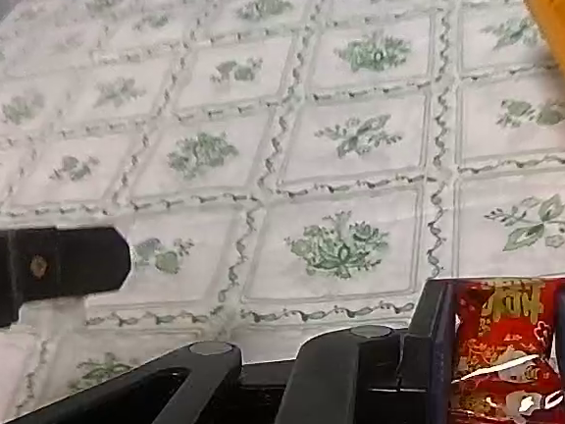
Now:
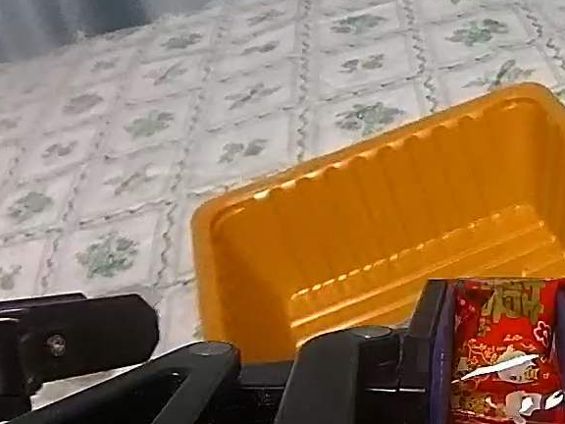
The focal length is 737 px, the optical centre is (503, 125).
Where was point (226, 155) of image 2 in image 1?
out of view
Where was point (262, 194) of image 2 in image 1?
out of view
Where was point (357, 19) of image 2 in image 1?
out of view
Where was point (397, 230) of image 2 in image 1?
out of view
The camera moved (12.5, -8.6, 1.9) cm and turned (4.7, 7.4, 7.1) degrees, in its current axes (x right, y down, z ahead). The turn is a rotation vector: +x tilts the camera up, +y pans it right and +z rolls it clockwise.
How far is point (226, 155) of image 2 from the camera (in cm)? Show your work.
In image 1: out of view, so can't triangulate
Estimated depth ≈ 53.9 cm
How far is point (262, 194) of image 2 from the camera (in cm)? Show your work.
In image 1: out of view, so can't triangulate
Estimated depth ≈ 39.0 cm
